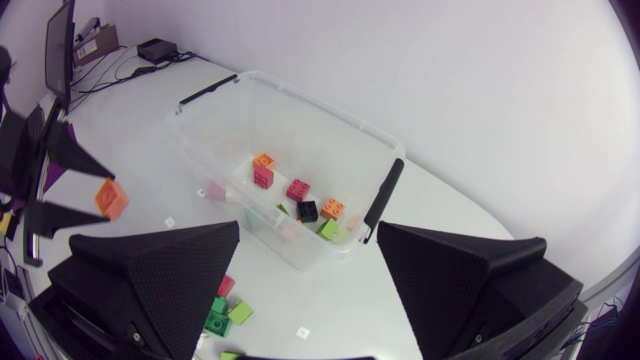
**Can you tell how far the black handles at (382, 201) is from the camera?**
21.2 cm.

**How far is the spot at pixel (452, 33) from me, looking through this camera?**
Maybe 32.6 cm.

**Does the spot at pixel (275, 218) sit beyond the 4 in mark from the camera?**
Yes.

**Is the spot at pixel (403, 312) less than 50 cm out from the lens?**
Yes.

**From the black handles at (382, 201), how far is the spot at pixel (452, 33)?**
~38.3 cm

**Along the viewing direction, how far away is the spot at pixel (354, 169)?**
Approximately 34.2 cm.

